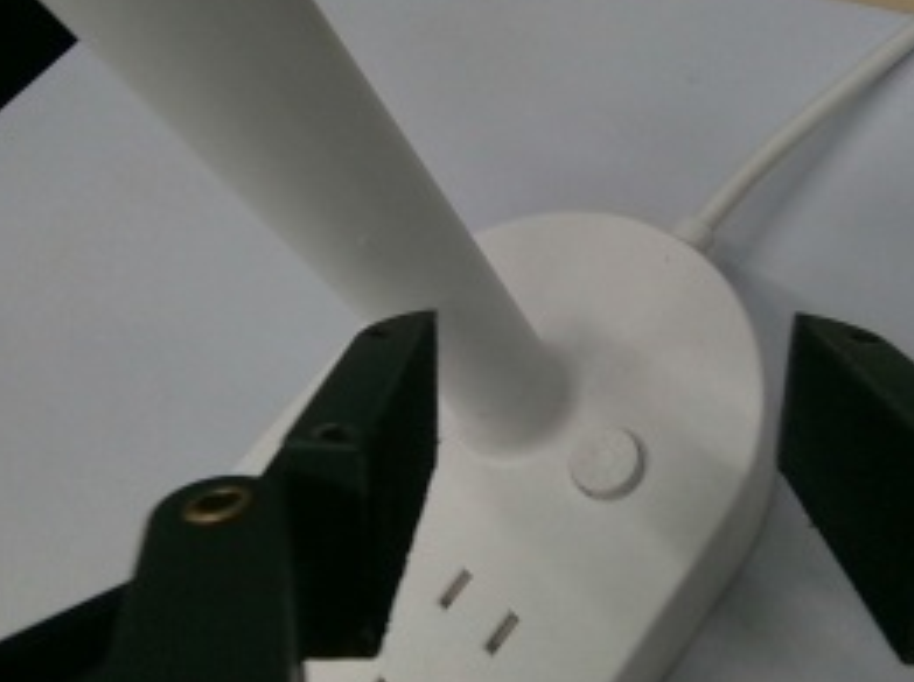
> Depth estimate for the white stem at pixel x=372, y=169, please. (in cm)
9.7 centimeters
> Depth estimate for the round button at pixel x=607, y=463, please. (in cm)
14.5 centimeters
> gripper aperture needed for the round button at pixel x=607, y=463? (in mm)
14 millimeters
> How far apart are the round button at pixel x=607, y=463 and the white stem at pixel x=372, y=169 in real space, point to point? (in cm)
7.6 centimeters
